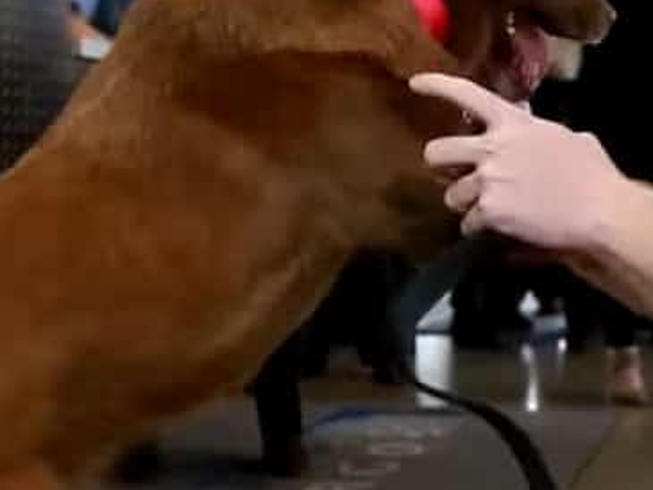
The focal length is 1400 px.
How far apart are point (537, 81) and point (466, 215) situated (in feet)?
3.04

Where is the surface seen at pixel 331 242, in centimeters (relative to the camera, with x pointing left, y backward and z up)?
(-1, -156, 0)

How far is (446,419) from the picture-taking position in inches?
170

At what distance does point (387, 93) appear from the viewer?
1.58 m

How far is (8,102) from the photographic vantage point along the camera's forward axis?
11.5 feet

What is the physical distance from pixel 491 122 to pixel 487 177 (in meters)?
0.07

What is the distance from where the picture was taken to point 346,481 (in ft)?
11.5

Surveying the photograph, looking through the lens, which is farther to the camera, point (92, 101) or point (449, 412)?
point (449, 412)

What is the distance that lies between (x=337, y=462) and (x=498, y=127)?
2.67m

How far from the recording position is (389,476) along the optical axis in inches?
140

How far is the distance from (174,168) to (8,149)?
212 centimetres

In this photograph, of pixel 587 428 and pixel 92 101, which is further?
pixel 587 428

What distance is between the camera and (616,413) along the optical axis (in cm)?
431

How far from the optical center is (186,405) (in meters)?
1.46

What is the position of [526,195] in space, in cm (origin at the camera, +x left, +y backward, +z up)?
(-16, -113, 4)

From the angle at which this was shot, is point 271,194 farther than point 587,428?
No

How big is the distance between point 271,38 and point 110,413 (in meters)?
0.47

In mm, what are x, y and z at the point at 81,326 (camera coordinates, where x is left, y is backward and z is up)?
(227, -1370, -77)

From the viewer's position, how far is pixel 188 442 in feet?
13.1

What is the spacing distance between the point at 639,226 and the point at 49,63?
274cm

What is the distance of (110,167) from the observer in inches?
58.2
